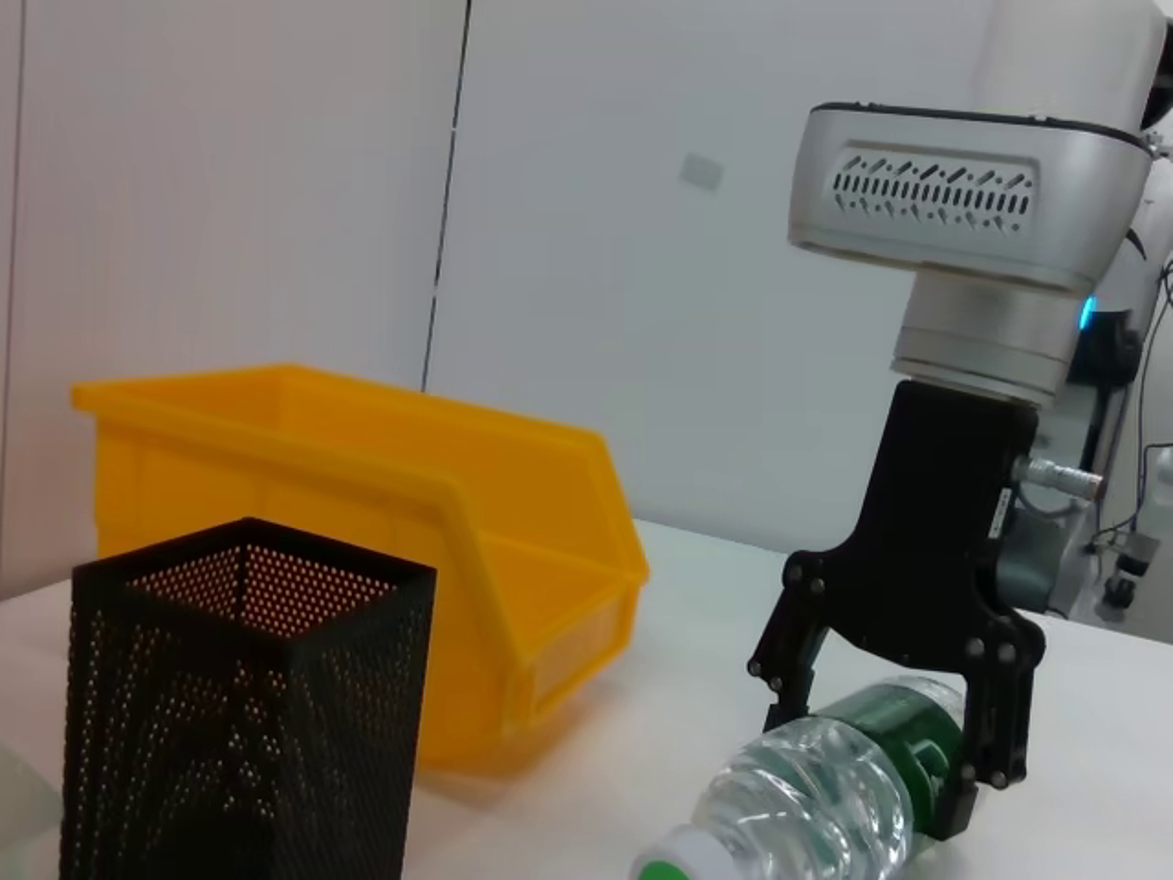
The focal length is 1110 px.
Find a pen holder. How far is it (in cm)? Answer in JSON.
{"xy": [239, 715], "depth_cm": 27.8}
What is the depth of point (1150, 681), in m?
0.654
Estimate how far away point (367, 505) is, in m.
0.413
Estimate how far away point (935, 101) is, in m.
0.751
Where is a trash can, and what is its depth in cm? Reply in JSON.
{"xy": [367, 532], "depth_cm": 41.6}
